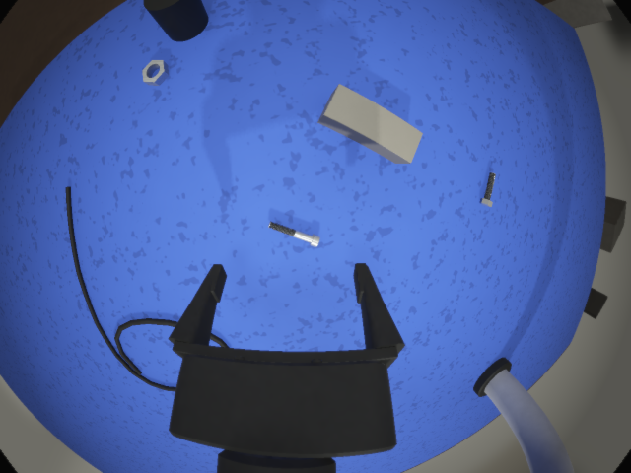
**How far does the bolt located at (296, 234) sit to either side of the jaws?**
From here, 0.003 meters to the right.

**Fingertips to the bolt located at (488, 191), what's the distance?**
Around 0.210 meters to the bolt located at (488, 191).

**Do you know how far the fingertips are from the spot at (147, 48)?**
The fingertips are 0.220 meters from the spot at (147, 48).

